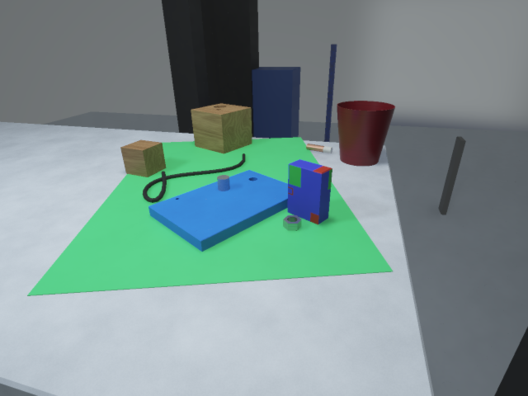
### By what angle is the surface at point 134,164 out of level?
90 degrees.

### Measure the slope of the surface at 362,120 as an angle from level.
82 degrees.

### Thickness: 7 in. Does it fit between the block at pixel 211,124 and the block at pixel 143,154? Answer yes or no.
No.

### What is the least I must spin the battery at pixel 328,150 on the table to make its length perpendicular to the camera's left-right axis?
57 degrees.

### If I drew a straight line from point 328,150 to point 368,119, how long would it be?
4 in.

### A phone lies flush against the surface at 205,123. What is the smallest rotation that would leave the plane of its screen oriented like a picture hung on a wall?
0 degrees.

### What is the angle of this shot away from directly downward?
64 degrees.

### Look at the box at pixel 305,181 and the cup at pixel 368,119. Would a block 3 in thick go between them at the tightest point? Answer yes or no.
Yes.

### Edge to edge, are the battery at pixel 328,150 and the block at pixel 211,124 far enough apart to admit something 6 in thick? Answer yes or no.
No.

